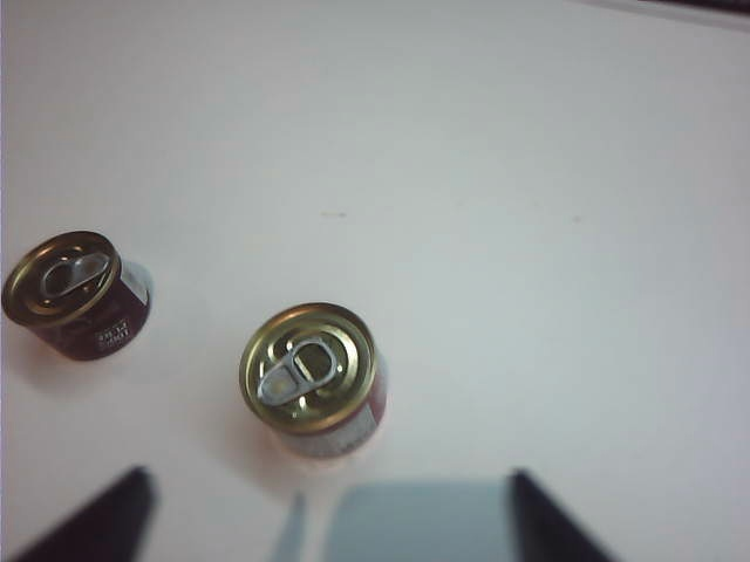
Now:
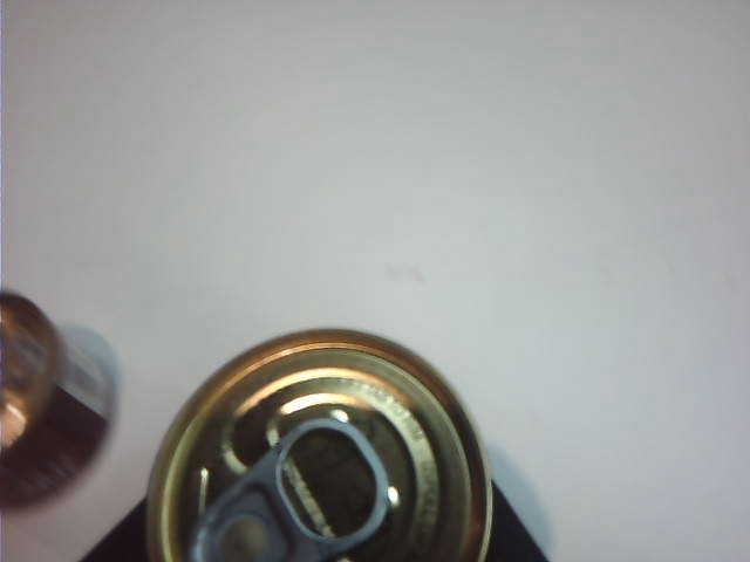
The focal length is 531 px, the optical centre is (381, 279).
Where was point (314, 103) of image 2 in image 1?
[271, 105]
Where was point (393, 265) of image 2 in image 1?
[324, 205]
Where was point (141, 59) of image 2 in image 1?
[146, 84]
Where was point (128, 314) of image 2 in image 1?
[153, 250]
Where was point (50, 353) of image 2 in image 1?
[112, 259]
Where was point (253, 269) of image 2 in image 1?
[233, 216]
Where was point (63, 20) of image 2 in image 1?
[86, 60]
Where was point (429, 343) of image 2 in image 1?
[346, 249]
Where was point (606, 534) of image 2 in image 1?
[444, 338]
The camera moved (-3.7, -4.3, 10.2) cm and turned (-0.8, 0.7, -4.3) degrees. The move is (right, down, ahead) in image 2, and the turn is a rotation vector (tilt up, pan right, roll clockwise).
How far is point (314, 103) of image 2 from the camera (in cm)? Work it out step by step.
Same point in image 1: (271, 105)
Lens distortion: small
Corrected for the turn = (271, 105) rotated by (0.8, -0.7, 4.3) degrees = (277, 88)
Parallax in x = 277 - 314 = -37 px
Pixels from centre = 277 - 381 = -104 px
Depth = (focal length * move right - pixels from centre * move ahead) / parallax = (531 * (-3.7) - (-104) * 10.2) / (-37) = (-1964.7 - (-1060.8)) / (-37) = -903.9 / (-37) = 24.4 cm
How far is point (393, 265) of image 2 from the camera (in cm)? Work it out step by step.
Same point in image 1: (324, 205)
Lens distortion: small
Corrected for the turn = (324, 205) rotated by (0.8, -0.7, 4.3) degrees = (323, 193)
Parallax in y = 193 - 265 = -72 px
Pixels from centre = 193 - 279 = -86 px
Depth = (focal length * move down - pixels from centre * move ahead) / parallax = (531 * (-4.3) - (-86) * 10.2) / (-72) = (-2283.3 - (-877.2)) / (-72) = -1406.1 / (-72) = 19.5 cm
